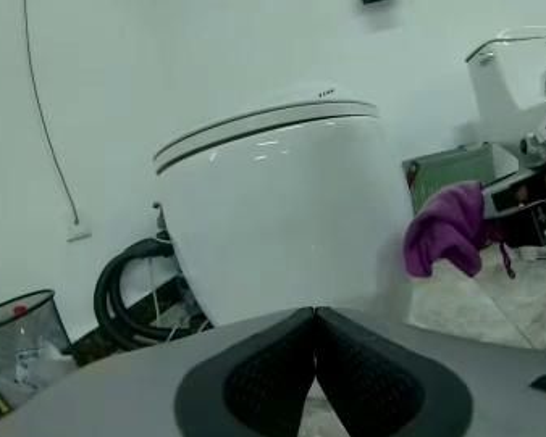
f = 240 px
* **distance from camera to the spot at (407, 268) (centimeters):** 23.4
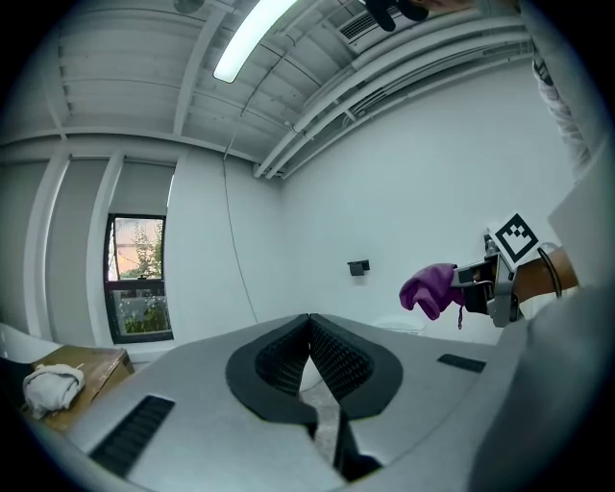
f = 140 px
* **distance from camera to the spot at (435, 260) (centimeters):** 94.4
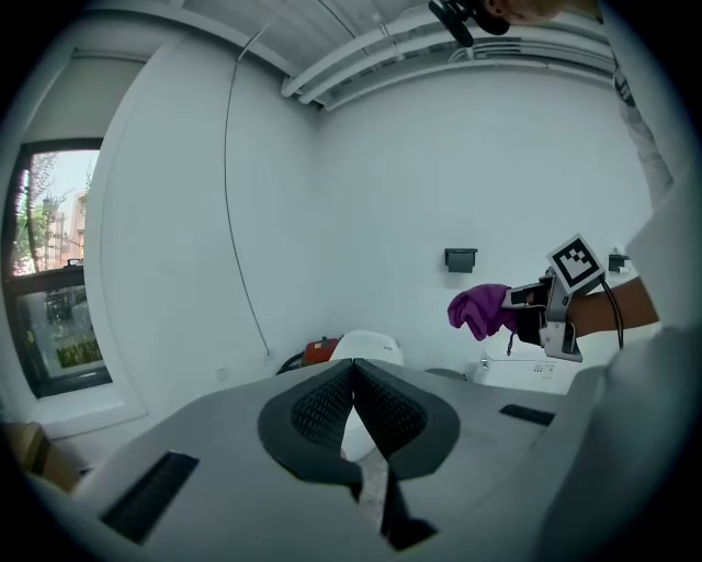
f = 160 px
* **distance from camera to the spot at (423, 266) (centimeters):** 104.1
